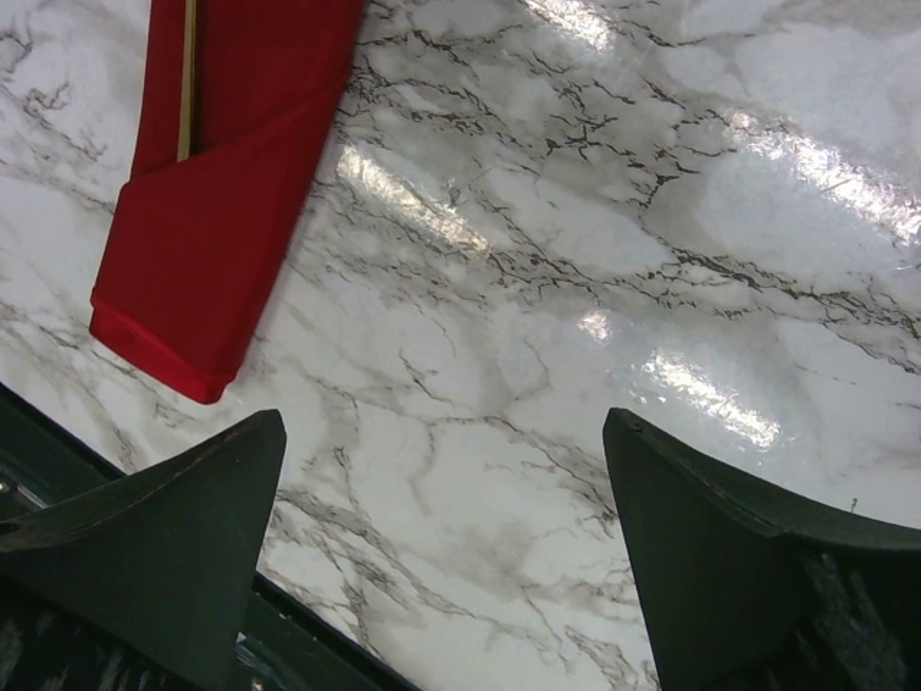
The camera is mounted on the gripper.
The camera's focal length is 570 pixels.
Input: Before grasping the cloth seen at (203,223), does the gripper need to go left? Return a boolean.
Output: true
Input: Report the distance the cloth seen at (203,223) lies ahead of the fingertips along the gripper's heading. No need to be exact. Tell me briefly.
Output: About 12 cm along the axis.
